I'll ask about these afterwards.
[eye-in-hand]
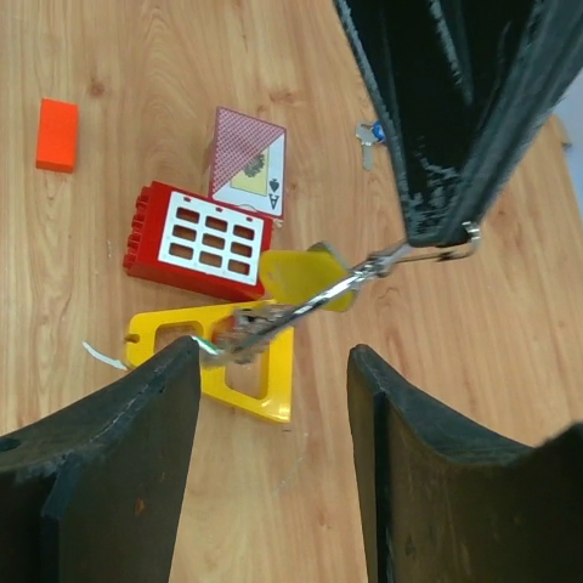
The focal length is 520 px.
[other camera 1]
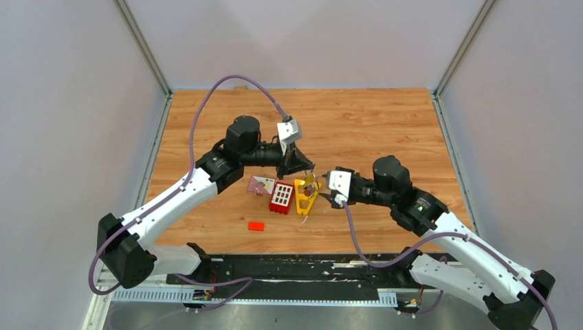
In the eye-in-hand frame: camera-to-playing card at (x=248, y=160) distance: 42.6 centimeters
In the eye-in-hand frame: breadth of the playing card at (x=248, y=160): 6.3 centimeters
